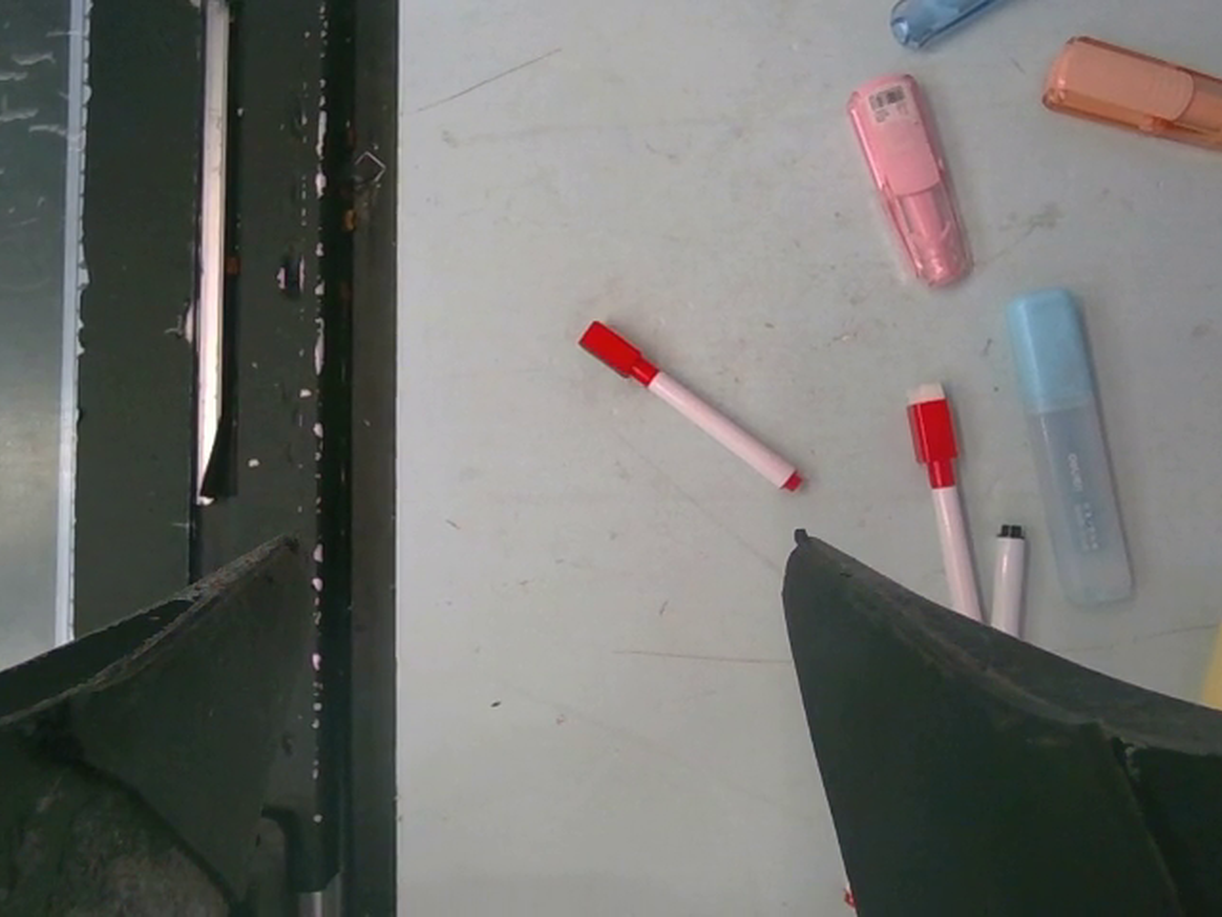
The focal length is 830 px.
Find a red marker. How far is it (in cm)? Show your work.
Pixel: (606, 344)
Endpoints: (586, 330), (798, 486)
Size in the image = √((798 − 586)² + (486 − 330)²) = 263 px
Real size ≈ 10.5 cm
Depth = focal length × real size / size in the image = 830 × 10.5 / 263 = 33.1 cm
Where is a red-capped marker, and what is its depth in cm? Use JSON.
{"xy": [927, 400], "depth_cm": 31.9}
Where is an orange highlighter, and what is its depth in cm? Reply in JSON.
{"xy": [1117, 86], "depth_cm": 30.8}
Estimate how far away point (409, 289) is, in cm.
36.3
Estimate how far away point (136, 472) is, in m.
0.372
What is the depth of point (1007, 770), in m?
0.076
